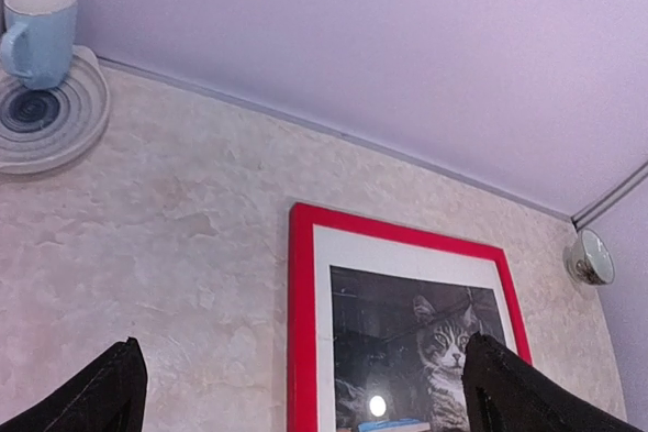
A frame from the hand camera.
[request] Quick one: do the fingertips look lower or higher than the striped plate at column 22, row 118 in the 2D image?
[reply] lower
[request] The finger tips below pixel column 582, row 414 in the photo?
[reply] no
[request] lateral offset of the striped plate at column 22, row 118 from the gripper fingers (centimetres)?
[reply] left by 30.0cm
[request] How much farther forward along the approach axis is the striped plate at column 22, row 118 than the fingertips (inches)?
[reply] 10.9in
